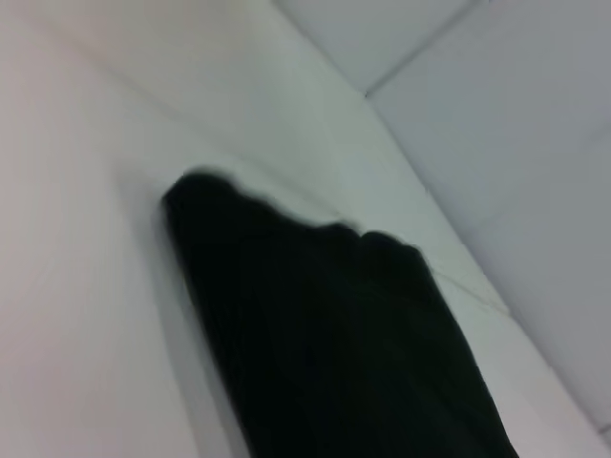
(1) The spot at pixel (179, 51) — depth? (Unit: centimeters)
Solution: 47.5 cm
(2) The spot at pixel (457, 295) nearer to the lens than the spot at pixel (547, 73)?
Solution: yes
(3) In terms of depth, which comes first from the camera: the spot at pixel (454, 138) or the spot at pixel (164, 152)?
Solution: the spot at pixel (164, 152)
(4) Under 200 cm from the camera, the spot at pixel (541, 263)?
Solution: yes
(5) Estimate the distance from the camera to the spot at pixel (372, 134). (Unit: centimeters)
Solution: 96.4 cm
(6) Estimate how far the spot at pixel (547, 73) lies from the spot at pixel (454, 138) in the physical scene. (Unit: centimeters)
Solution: 17.8 cm
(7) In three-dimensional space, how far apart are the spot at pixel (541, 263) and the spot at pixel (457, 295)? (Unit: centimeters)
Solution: 26.6 cm
